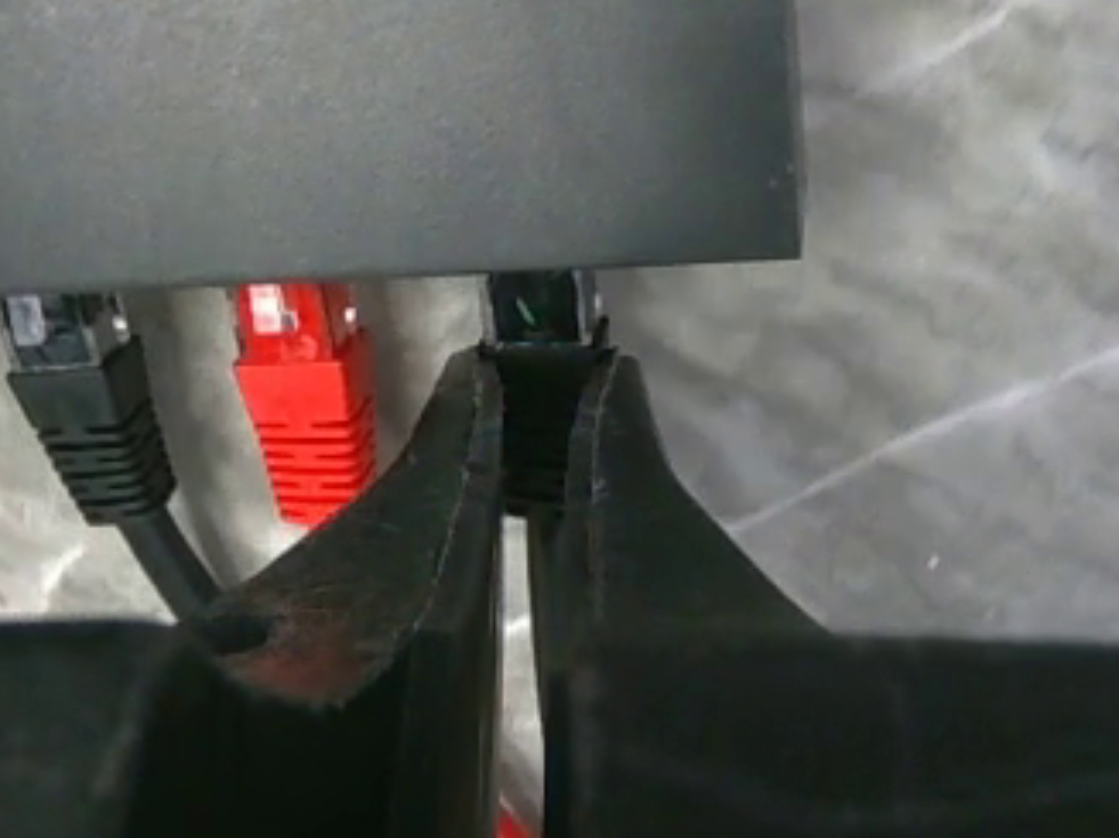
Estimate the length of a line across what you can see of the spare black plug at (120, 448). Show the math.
Actual size ≈ 1.2 cm
Endpoints: (57, 469), (162, 436)
Apparent size = √((162 − 57)² + (469 − 436)²) = 110 px
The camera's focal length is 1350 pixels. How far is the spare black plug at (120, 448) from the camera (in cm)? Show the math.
Depth = focal length × actual size ÷ apparent size = 1350 × 1.2 ÷ 110 = 14.7 cm
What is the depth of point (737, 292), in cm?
15.4
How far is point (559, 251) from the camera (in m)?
0.132
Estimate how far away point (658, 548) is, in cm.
9.0
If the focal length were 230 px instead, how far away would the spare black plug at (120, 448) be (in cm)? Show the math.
Depth = focal length × actual size ÷ apparent size = 230 × 1.2 ÷ 110 = 2.5 cm
